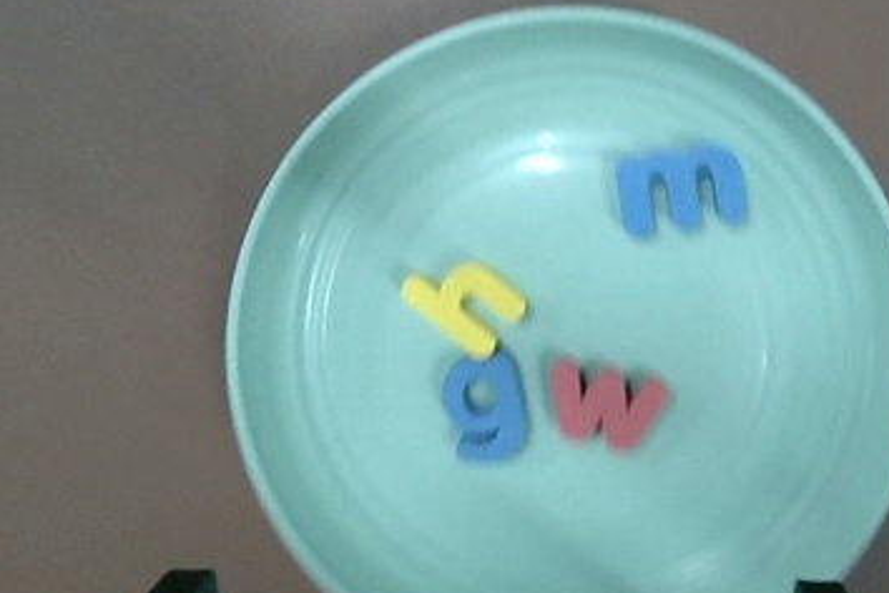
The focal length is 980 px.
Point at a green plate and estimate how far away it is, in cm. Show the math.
Location: (568, 569)
Opposite edges: (321, 584), (826, 119)
Size in pixels = √((826 - 321)² + (584 - 119)²) = 686 px
Physical size ≈ 19.8 cm
Distance = focal length · physical size / size in pixels = 980 · 19.8 / 686 = 28.3 cm
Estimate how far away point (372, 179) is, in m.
0.293
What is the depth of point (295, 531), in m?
0.287
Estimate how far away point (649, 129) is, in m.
0.291
